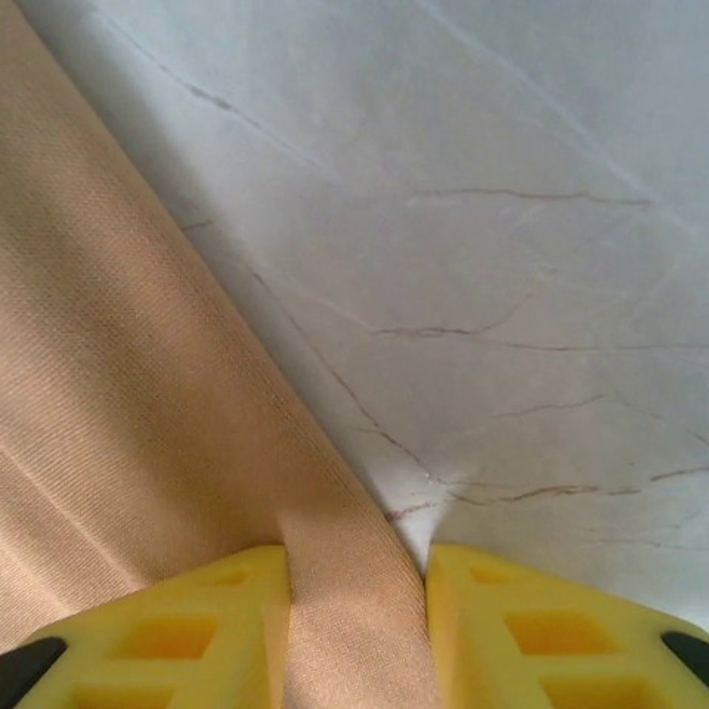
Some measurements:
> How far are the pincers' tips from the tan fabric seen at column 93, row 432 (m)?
I'd put it at 0.046 m.
